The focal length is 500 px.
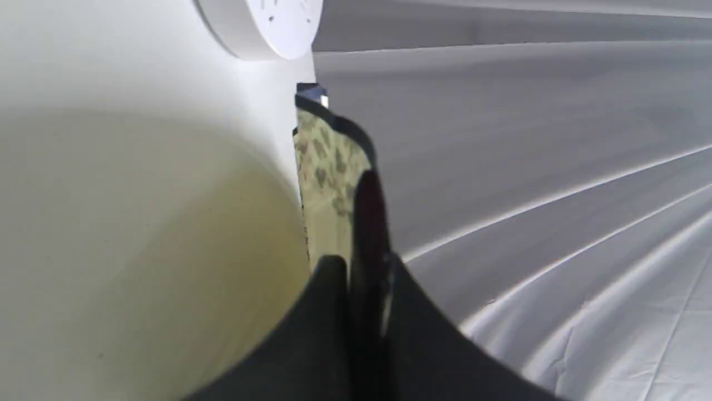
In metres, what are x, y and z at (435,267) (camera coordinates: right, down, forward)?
(0.247, 0.280, 1.456)

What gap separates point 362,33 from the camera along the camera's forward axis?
1.169 metres

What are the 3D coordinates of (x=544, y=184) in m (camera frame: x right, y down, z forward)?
(0.482, 0.033, 1.247)

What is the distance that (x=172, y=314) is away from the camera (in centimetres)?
26.7

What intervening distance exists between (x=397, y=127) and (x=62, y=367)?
109.6 centimetres

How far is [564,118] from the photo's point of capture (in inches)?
46.02

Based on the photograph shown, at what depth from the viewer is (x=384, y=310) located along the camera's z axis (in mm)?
89

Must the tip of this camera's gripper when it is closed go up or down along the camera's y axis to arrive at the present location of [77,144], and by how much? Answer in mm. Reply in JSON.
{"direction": "up", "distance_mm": 40}

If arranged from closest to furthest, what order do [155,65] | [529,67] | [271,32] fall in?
[155,65]
[271,32]
[529,67]

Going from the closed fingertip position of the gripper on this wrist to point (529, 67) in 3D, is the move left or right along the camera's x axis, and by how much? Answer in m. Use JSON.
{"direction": "right", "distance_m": 0.405}

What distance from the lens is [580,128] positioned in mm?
1169

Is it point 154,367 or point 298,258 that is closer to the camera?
point 154,367

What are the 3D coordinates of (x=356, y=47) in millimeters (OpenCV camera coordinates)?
(14, -291, 1182)

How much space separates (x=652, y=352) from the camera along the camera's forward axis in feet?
4.967

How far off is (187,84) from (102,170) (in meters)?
0.076

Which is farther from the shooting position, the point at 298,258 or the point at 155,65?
the point at 298,258

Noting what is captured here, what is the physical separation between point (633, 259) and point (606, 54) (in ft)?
1.845

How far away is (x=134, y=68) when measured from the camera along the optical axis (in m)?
0.234

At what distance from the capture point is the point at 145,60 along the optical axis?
0.790 ft

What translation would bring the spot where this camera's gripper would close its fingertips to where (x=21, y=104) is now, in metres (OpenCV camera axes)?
(-0.118, -0.053, 0.057)

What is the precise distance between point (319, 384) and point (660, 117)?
127.7 cm

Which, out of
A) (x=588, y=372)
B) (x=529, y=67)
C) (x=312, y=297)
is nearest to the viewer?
(x=312, y=297)

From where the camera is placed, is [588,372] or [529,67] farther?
[588,372]

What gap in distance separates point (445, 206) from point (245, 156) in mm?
1049

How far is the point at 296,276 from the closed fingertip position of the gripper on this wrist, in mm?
329

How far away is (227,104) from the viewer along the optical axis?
31.6 cm

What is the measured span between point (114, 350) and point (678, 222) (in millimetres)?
1358
